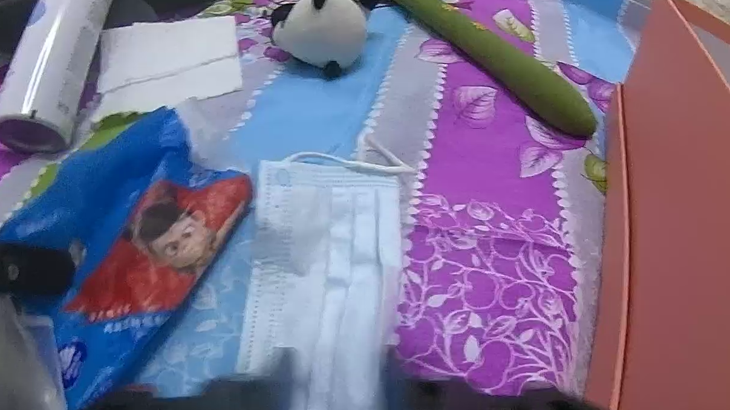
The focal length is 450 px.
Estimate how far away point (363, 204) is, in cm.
19.7
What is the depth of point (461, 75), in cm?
29.9
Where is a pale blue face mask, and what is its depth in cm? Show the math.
Position in the image: (325, 273)
Opposite edges: (246, 308), (394, 322)
Size in pixels = √((394 - 246)² + (322 - 308)²) = 149 px
Real size ≈ 5.8 cm
Distance from the camera = focal length · real size / size in pixels = 450 · 5.8 / 149 = 17.5 cm
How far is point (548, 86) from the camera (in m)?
0.270
